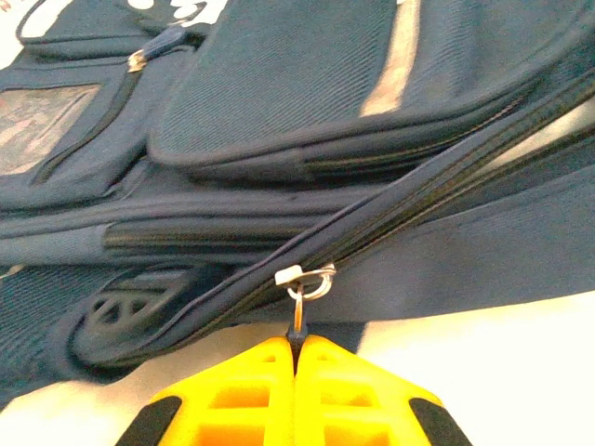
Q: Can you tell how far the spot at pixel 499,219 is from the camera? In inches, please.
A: 4.3 in
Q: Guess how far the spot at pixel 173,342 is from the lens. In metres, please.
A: 0.117 m
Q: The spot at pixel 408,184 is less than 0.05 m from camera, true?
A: No
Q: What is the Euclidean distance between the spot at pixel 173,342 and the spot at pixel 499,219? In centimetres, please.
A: 10.8 cm
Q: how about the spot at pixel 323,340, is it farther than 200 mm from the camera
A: No
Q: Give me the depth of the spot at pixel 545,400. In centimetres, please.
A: 11.7 cm
